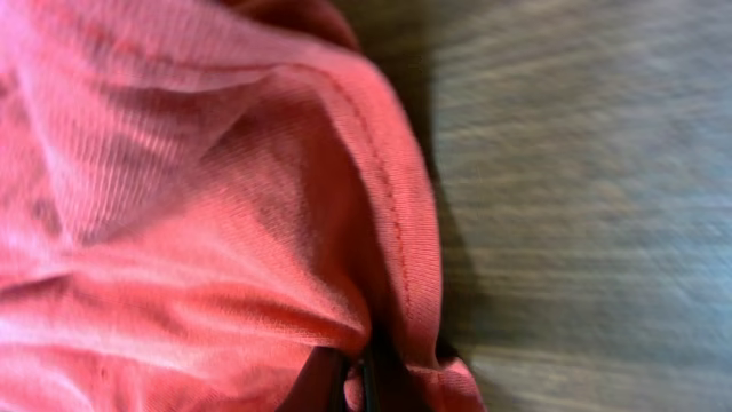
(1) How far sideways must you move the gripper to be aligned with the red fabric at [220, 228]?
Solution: 0.03 meters to the left
